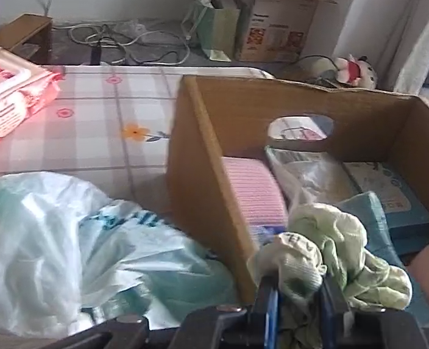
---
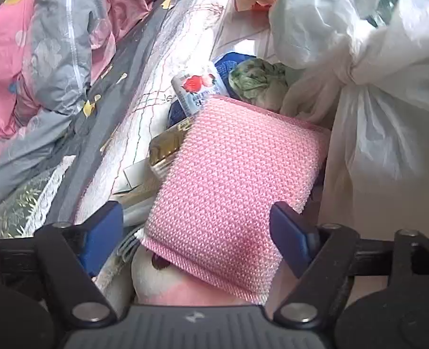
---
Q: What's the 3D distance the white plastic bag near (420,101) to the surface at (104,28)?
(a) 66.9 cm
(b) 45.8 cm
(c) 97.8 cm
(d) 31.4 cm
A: (c)
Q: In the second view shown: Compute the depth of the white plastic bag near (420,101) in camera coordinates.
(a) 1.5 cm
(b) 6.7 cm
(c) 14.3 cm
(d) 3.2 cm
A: (c)
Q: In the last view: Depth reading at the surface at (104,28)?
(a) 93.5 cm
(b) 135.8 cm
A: (a)
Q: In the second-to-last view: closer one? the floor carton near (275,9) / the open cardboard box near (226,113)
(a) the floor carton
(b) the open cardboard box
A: (b)
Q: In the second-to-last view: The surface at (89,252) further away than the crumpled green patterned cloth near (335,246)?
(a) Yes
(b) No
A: (a)
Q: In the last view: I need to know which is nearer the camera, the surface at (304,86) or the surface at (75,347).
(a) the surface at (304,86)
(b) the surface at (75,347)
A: (b)
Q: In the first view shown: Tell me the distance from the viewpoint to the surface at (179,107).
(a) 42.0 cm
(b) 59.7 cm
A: (a)
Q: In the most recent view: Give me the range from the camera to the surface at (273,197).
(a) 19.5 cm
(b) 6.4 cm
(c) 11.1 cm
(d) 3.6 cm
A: (a)
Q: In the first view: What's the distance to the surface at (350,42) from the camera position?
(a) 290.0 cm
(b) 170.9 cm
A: (b)
